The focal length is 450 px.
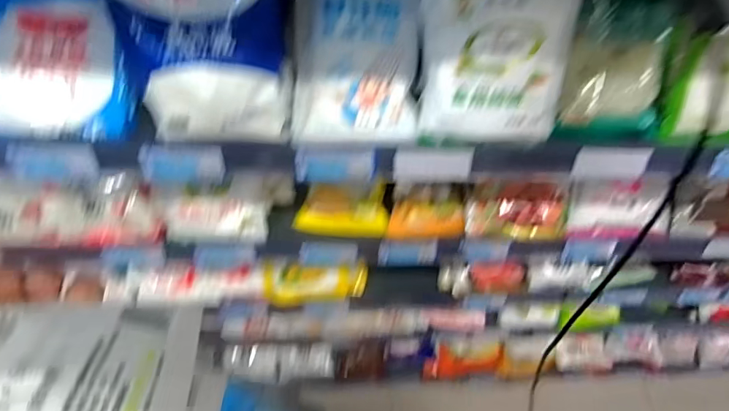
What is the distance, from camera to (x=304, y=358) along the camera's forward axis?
1.245m

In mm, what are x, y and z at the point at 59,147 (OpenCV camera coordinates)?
(-309, -61, 495)

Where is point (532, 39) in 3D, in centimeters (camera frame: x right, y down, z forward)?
(16.0, -15.8, 40.7)

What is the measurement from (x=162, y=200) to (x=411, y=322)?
0.618 meters

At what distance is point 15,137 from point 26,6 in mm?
130

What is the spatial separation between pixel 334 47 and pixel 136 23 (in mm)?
180

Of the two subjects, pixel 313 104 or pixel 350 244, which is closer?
pixel 313 104

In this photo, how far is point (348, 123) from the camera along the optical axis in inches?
19.09

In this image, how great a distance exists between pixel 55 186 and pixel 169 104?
26.5 centimetres

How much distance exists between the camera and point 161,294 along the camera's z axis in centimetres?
84.3

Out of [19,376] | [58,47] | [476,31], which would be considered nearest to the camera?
[19,376]

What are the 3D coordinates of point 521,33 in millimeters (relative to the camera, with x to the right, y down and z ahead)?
(148, -163, 406)

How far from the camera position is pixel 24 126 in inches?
19.19

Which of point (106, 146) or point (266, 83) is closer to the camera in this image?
point (266, 83)

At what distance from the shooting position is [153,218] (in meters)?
0.664

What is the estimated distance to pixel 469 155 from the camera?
0.492 meters

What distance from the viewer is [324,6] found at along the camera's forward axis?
18.86 inches

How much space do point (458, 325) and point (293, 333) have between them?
1.227ft

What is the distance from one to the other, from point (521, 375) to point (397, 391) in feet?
1.172

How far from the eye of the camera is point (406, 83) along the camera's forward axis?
48.4 centimetres

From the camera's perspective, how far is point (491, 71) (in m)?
0.426

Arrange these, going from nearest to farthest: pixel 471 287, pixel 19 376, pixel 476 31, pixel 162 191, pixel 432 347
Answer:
1. pixel 19 376
2. pixel 476 31
3. pixel 162 191
4. pixel 471 287
5. pixel 432 347
